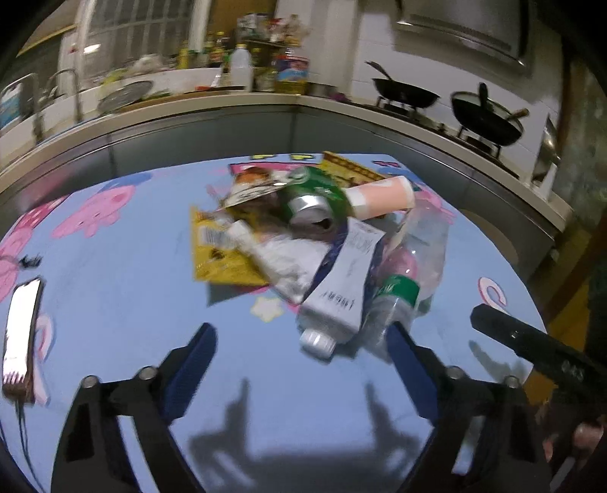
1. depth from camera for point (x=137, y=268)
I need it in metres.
Looks like 0.209 m.
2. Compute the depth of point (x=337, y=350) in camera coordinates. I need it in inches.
Depth: 7.3 in.
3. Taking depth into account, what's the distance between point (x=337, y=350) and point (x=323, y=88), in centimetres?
approx 131.6 cm
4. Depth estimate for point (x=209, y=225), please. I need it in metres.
That's 0.206 m.
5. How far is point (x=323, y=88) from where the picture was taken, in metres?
Close to 1.012 m.
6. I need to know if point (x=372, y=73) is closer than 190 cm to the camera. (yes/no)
yes
